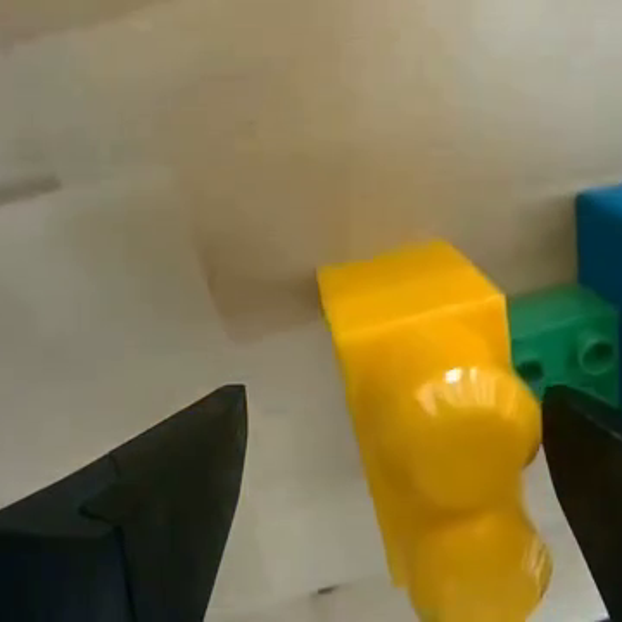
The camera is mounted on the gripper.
Operator: A vertical line starts at the photo's centre and slides sideways. To cross the yellow block seen at (427, 431) before reaching a side edge, which way should it slide, right or left?
Robot: right
Operator: Which side of the yellow block seen at (427, 431), right or left from the camera's view, can a gripper come in from sideways with no risk of bumping the small green block seen at (564, 342)?
Robot: left
